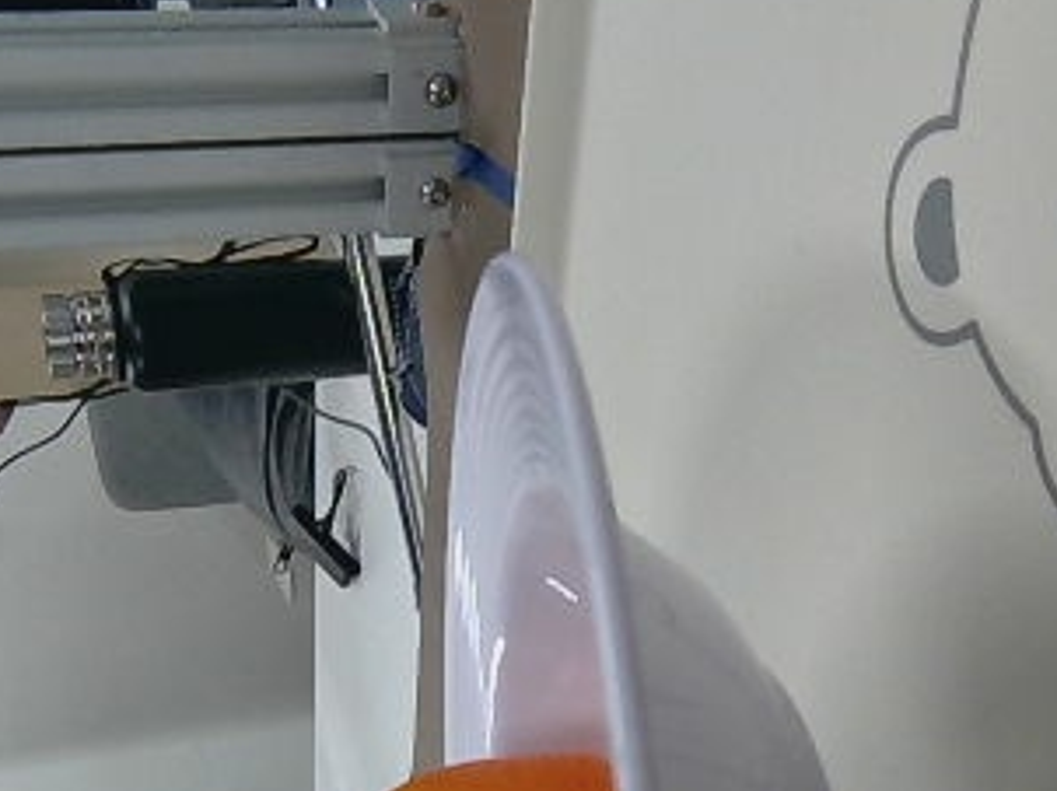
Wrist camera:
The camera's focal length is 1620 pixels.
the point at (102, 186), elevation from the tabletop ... 11 centimeters.
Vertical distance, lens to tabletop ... 15 centimeters.
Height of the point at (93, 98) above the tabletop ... 11 centimeters.
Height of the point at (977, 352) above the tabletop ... 0 centimeters.
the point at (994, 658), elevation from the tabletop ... 0 centimeters.
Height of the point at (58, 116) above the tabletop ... 12 centimeters.
